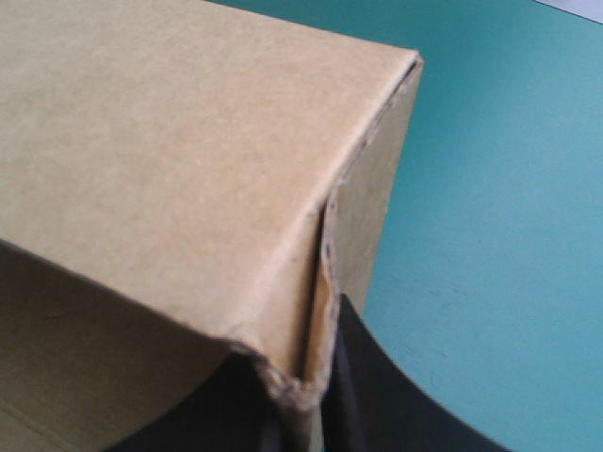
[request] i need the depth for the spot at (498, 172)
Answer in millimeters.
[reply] 331 mm
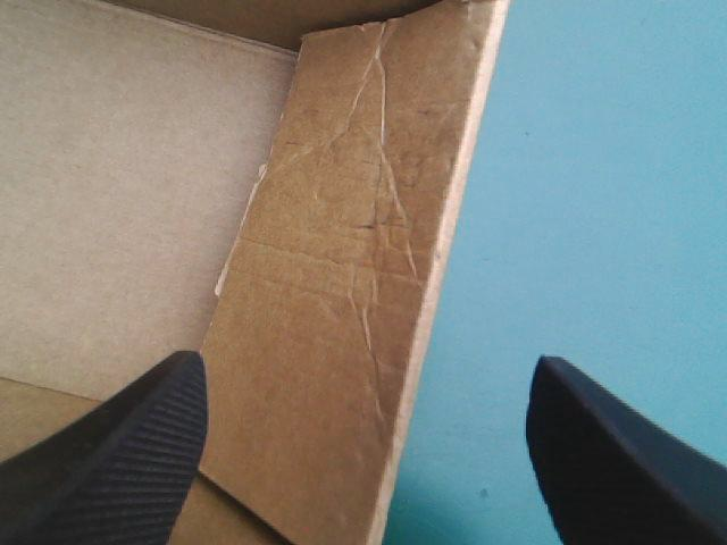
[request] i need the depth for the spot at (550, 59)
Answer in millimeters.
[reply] 285 mm
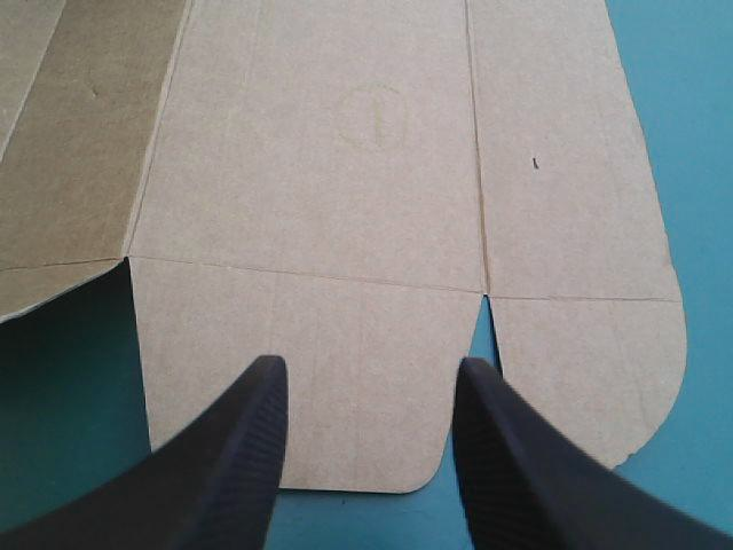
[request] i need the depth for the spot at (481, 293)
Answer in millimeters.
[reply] 297 mm
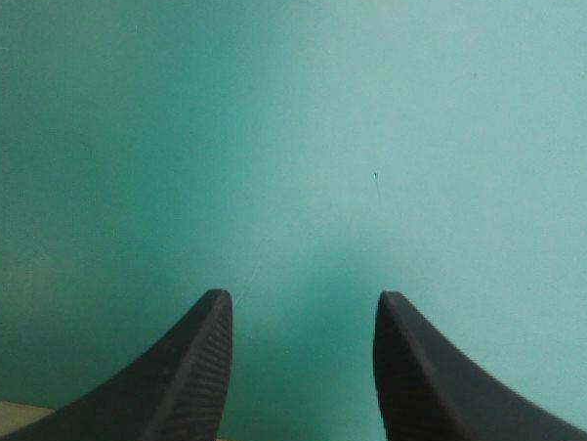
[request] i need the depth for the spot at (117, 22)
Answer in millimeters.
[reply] 332 mm
